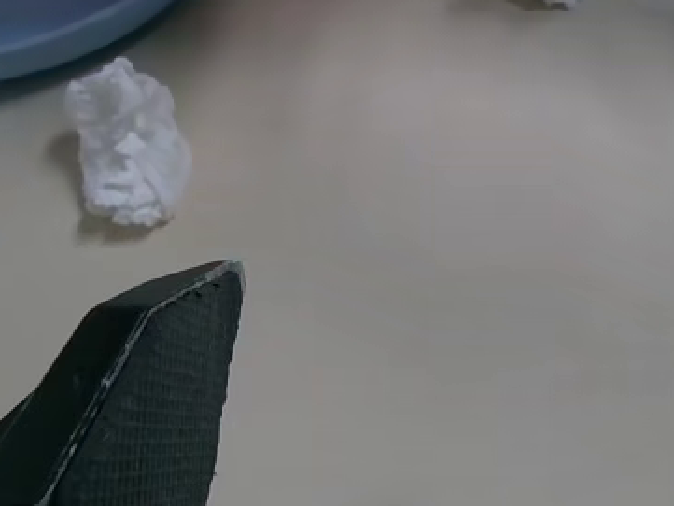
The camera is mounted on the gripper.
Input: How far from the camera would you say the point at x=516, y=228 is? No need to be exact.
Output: 21cm.
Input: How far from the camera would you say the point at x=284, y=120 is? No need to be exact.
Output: 26cm.
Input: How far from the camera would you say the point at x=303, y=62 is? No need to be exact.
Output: 28cm.
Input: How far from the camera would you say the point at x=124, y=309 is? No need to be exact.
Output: 8cm.
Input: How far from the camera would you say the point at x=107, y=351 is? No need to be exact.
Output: 7cm.
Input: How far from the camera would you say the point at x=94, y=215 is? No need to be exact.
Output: 24cm.
